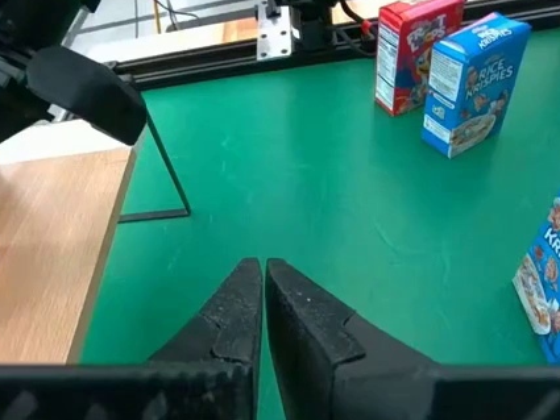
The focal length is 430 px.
Prompt: If you were aiming the camera, would you swing it right or left to put the blue cereal box seen at (x=476, y=58) dead centre?
Response: Right

Prompt: Suppose the blue cereal box seen at (x=476, y=58) gets flicked horizontally so it leaves the picture as soon as possible. Does it go left or right?
Response: Right

